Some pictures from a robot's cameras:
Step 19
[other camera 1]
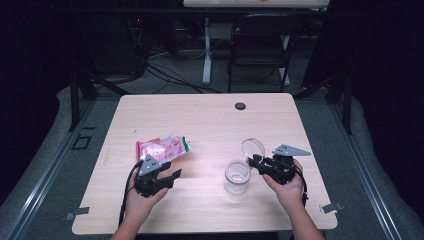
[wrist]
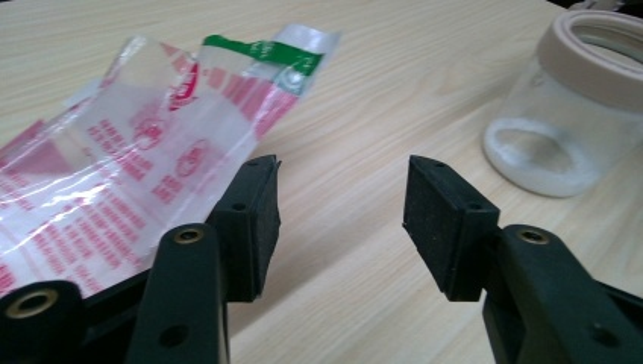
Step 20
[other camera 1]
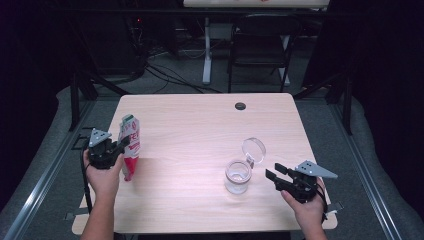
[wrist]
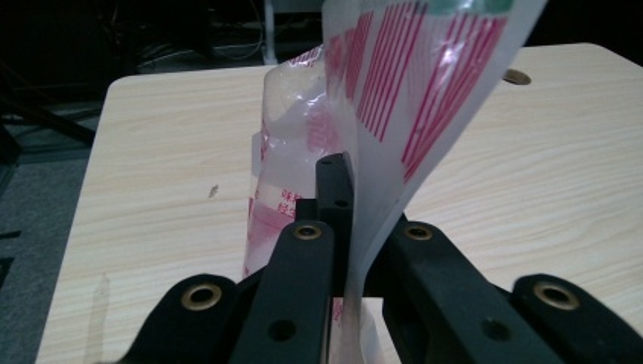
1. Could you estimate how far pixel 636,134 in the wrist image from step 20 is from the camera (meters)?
0.404 m
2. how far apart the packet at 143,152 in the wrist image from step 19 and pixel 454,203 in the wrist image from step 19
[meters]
0.149 m
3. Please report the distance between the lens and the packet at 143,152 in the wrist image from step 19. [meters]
0.164 m
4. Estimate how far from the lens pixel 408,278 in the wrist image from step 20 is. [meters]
0.066 m
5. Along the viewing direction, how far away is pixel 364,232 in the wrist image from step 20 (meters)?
0.082 m
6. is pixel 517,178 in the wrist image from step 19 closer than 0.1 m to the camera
No
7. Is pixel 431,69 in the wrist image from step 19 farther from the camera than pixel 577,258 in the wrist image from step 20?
Yes
